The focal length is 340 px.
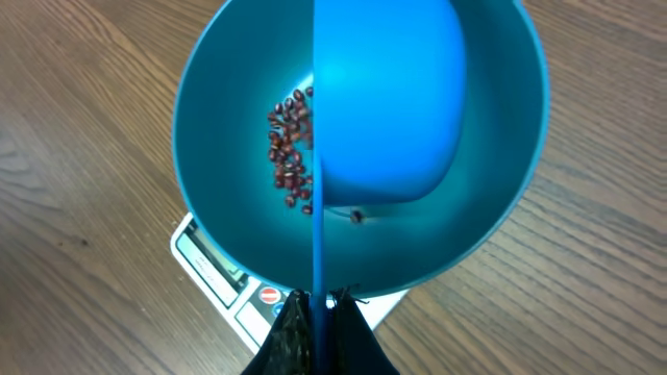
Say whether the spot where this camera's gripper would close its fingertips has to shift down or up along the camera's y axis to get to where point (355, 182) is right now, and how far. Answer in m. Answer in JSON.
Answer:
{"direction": "up", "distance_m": 0.036}

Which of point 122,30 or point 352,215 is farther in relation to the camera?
point 122,30

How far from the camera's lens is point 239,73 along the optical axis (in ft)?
0.645

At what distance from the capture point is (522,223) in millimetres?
212

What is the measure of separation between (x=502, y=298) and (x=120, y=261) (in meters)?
0.294

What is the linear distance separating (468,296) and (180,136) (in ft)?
0.630

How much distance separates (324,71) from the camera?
0.302 feet

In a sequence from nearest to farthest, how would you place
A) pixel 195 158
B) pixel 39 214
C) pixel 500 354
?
pixel 195 158 < pixel 500 354 < pixel 39 214

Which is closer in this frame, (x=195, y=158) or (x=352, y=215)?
(x=195, y=158)

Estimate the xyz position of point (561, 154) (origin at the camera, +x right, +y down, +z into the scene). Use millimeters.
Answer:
(147, -20, 214)

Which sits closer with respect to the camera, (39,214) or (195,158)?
(195,158)

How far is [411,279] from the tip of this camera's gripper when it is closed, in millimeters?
46

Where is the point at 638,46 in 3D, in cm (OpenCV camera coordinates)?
(19.6, -8.9, 21.4)

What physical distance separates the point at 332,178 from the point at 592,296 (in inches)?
7.49

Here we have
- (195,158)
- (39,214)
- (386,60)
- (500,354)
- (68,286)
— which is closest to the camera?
(386,60)

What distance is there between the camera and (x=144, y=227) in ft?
0.930

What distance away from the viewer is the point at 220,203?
0.175m

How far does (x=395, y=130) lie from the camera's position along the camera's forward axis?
0.097 metres

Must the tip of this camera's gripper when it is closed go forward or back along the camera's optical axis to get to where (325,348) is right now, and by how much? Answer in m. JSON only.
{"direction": "back", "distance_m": 0.022}

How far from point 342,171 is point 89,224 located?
298 millimetres

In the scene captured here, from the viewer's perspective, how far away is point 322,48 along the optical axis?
9.2 cm

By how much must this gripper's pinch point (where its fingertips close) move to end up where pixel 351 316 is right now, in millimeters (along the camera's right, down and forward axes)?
(5, -6, -19)

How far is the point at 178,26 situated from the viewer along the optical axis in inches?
12.40

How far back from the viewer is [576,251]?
0.661 feet

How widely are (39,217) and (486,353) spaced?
394 millimetres

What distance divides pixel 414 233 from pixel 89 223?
11.26 inches

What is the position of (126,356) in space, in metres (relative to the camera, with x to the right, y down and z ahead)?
(-0.162, 0.136, 0.266)
